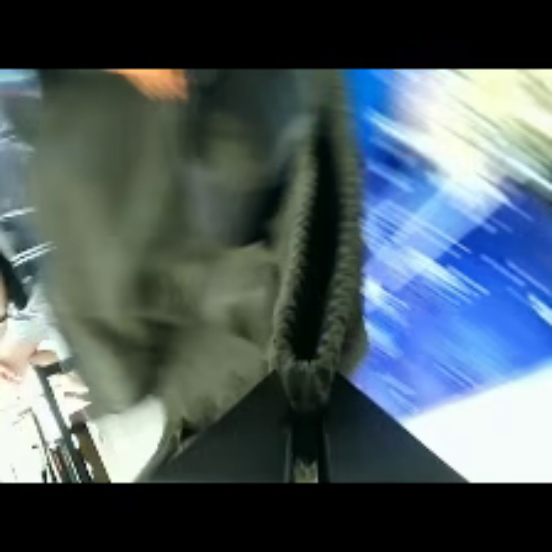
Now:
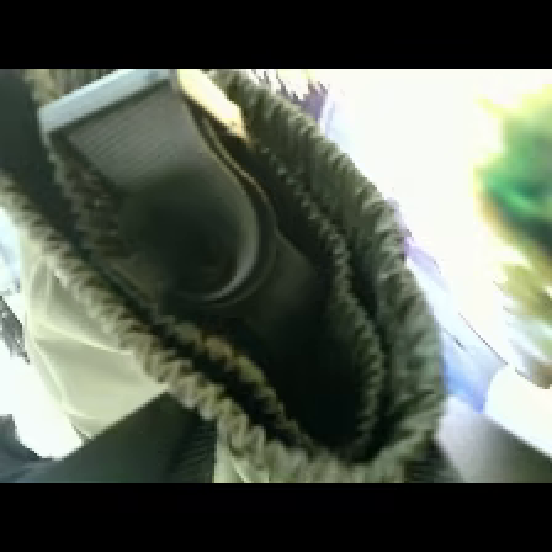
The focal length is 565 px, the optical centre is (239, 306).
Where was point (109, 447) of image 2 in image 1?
on the gripper
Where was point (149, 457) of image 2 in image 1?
on the gripper
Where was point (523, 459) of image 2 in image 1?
on the gripper
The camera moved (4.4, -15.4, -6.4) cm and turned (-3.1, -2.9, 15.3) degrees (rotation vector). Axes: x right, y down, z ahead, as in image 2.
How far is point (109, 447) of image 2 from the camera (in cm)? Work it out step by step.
Match in image 1: it moves with the camera, so can't triangulate
Depth by eye ≈ 11.0 cm
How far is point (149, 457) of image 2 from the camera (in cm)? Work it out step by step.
Match in image 1: it moves with the camera, so can't triangulate
Depth by eye ≈ 10.6 cm
